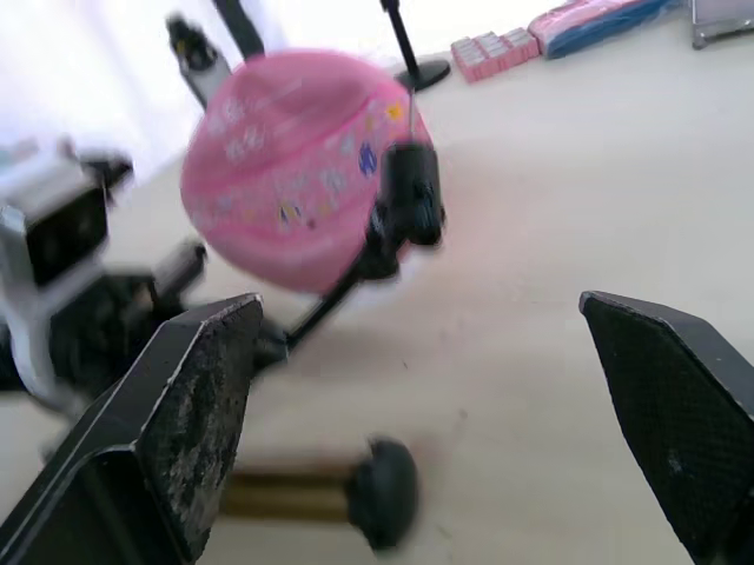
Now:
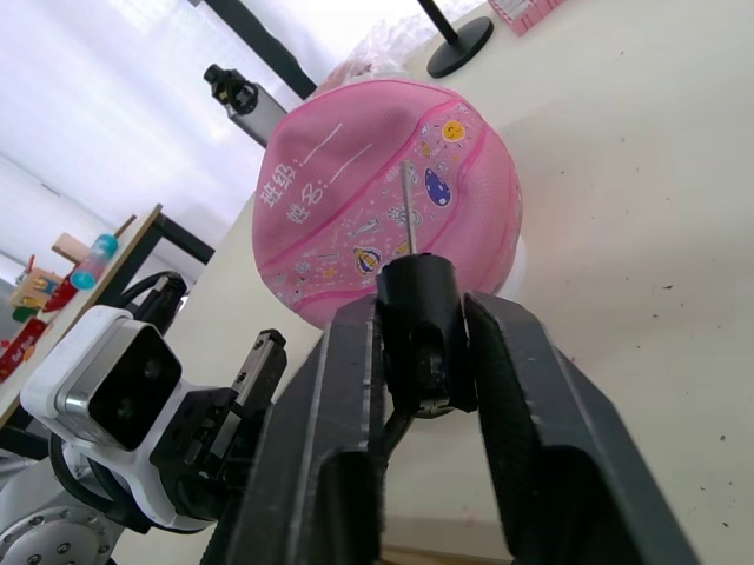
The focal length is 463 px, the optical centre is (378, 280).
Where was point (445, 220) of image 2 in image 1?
[366, 191]
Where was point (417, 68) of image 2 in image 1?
hidden
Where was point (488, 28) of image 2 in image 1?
[445, 70]
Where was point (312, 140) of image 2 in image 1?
[269, 86]
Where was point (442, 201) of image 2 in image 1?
[368, 174]
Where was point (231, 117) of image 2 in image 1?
[182, 72]
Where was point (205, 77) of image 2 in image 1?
[167, 19]
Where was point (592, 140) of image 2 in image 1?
[504, 173]
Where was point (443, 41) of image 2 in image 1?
[404, 69]
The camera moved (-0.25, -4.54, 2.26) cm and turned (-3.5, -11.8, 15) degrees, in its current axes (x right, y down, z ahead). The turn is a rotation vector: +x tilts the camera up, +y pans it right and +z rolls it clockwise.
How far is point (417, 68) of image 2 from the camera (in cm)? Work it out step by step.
In image 1: hidden, so can't triangulate
Estimated depth ≈ 64.6 cm
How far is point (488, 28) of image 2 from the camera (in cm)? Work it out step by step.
In image 1: (445, 70)
Lens distortion: small
With the camera's turn undone = (445, 70) rotated by (3.5, 11.8, -15) degrees = (483, 2)
Shift in y = 2 - 28 = -26 px
Pixels from centre = 2 - 280 = -278 px
Depth = (focal length * move down - pixels from centre * move ahead) / shift = (463 * (-4.54) - (-278) * 2.26) / (-26) = (-2102.02 - (-628.28)) / (-26) = -1473.74 / (-26) = 56.7 cm
